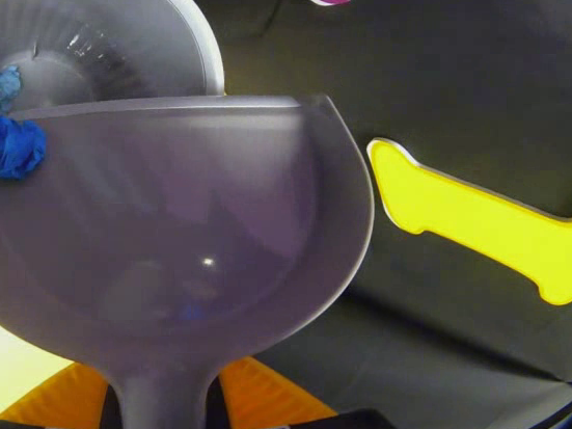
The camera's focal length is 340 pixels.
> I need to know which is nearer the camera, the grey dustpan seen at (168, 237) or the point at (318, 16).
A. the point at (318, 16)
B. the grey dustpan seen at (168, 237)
B
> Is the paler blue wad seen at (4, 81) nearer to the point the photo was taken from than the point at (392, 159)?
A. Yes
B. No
A
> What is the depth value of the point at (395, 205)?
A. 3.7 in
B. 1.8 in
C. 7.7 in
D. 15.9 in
D
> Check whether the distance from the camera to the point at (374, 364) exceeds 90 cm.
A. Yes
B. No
B
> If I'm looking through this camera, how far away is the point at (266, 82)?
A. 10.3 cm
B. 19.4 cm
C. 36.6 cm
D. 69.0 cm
C
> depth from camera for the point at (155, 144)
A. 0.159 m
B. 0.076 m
A
